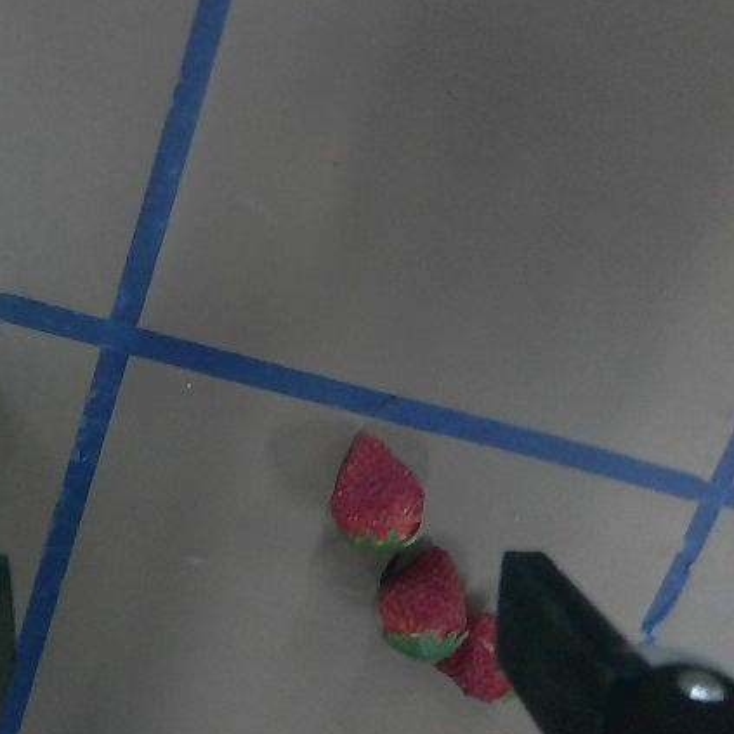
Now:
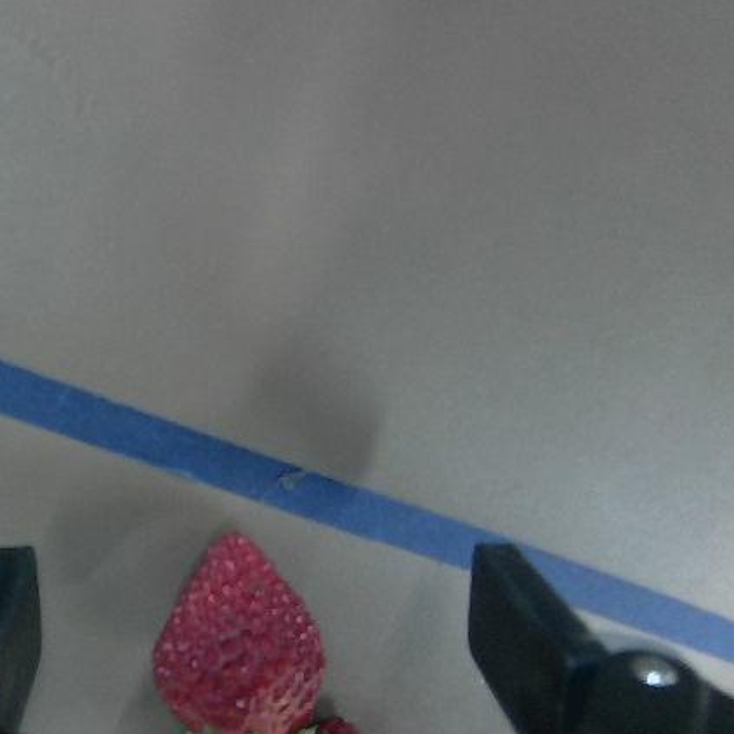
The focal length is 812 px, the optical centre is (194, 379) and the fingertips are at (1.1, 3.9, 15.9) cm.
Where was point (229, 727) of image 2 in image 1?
[379, 527]
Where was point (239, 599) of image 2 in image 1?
[374, 464]
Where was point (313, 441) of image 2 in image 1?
[402, 381]
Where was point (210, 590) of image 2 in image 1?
[358, 462]
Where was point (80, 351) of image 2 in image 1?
[277, 345]
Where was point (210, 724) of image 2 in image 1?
[369, 527]
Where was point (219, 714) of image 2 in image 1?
[373, 520]
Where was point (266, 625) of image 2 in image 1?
[390, 474]
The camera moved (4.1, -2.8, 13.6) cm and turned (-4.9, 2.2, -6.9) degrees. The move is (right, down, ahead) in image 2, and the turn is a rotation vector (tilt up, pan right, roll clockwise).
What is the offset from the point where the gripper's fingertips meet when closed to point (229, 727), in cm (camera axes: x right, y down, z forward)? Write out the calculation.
In image 1: (379, 527)
Lens distortion: small
Without the rotation = (379, 527) rotated by (4.9, -2.2, 6.9) degrees = (330, 474)
Parallax in y = 474 - 727 = -253 px
Pixels from centre = 474 - 379 = 95 px
Depth = (focal length * move down - pixels from centre * move ahead) / parallax = (812 * (-2.8) - 95 * 13.6) / (-253) = (-2273.6 - 1292) / (-253) = -3565.6 / (-253) = 14.1 cm
Right of the camera = (x - centre x) * depth / focal length = (229 - 194) * 14.1 / 812 = 0.6 cm
Down from the camera = (y - centre y) * depth / focal length = (727 - 379) * 14.1 / 812 = 6.0 cm
Offset = (right, down, depth) - fingertips = (0.6, 6.0, 14.1) - (1.1, 3.9, 15.9) = (-0.5, 2.1, -1.8) cm
Between the fingers? maybe
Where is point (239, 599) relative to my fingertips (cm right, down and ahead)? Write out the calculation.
In image 1: (374, 464)
Lens distortion: small
Without the rotation = (374, 464) rotated by (4.9, -2.2, 6.9) degrees = (333, 413)
Parallax in y = 413 - 599 = -186 px
Pixels from centre = 413 - 379 = 34 px
Depth = (focal length * move down - pixels from centre * move ahead) / parallax = (812 * (-2.8) - 34 * 13.6) / (-186) = (-2273.6 - 462.4) / (-186) = -2736 / (-186) = 14.7 cm
Right of the camera = (x - centre x) * depth / focal length = (239 - 194) * 14.7 / 812 = 0.8 cm
Down from the camera = (y - centre y) * depth / focal length = (599 - 379) * 14.7 / 812 = 4.0 cm
Offset = (right, down, depth) - fingertips = (0.8, 4.0, 14.7) - (1.1, 3.9, 15.9) = (-0.3, 0.1, -1.2) cm
Between the fingers? yes
